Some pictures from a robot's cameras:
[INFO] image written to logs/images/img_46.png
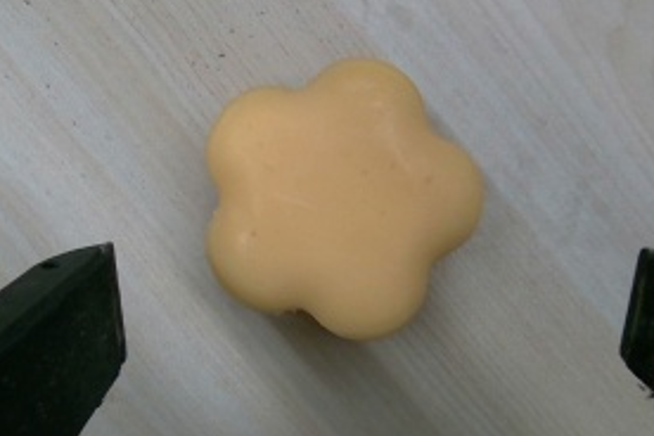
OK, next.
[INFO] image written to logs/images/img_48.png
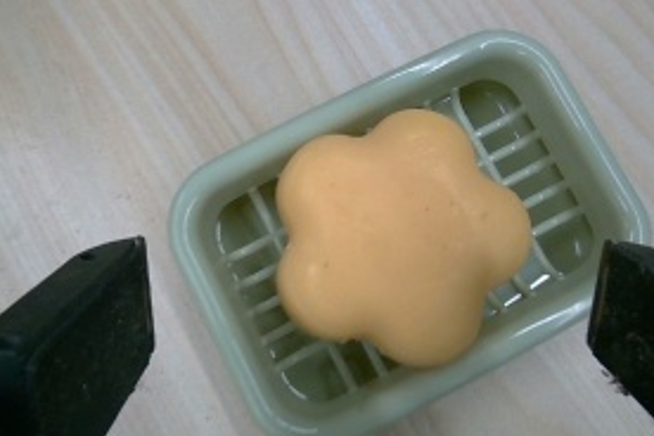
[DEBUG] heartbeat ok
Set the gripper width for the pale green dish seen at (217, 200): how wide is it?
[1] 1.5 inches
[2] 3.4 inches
2

